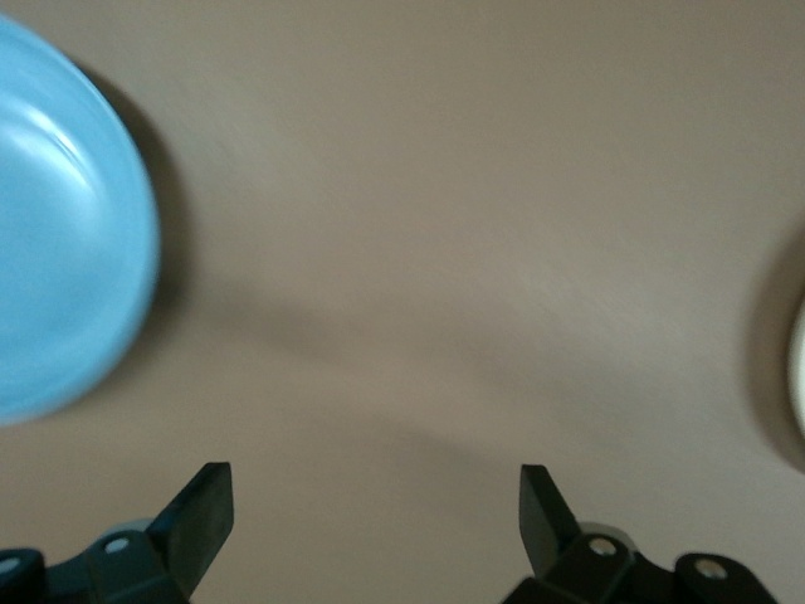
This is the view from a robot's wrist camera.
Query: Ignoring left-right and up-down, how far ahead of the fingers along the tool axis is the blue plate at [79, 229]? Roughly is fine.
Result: 98 mm
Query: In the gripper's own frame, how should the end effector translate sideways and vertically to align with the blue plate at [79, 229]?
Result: 161 mm to the left, 95 mm up
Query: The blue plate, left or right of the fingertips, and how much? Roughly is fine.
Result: 161 mm to the left
